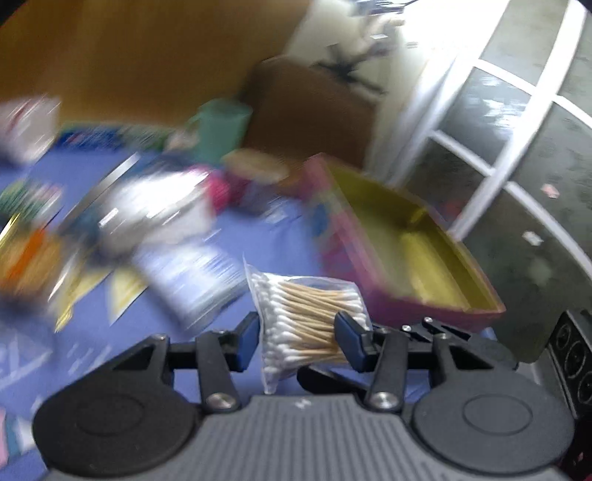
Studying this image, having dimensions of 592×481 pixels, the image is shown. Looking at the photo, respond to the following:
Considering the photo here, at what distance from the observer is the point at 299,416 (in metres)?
0.054

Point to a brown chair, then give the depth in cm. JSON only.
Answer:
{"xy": [307, 107], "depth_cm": 52.5}

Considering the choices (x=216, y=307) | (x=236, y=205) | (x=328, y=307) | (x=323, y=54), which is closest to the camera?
(x=328, y=307)

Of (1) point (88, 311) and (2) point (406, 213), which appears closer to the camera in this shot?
(1) point (88, 311)

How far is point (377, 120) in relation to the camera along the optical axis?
2.240ft

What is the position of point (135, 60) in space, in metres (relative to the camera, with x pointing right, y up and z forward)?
(-0.289, 0.336, 0.322)

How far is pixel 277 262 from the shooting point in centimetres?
30.9

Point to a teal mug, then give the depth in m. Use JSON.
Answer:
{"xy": [218, 126], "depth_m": 0.401}

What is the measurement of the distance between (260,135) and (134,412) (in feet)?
1.823

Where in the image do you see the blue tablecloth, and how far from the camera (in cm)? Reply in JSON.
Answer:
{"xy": [229, 240], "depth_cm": 30.2}

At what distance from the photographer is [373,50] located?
454mm

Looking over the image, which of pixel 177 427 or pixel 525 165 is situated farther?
pixel 525 165

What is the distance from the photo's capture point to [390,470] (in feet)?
0.122

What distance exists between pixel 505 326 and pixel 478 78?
666 millimetres

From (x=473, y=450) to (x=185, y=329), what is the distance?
205 mm

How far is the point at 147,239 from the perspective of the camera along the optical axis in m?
0.217

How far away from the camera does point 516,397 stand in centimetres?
4.8

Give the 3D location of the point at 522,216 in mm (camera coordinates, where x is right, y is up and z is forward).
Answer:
(500, 86, 475)

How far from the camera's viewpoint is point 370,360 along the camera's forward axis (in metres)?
0.100

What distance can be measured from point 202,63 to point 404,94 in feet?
1.809
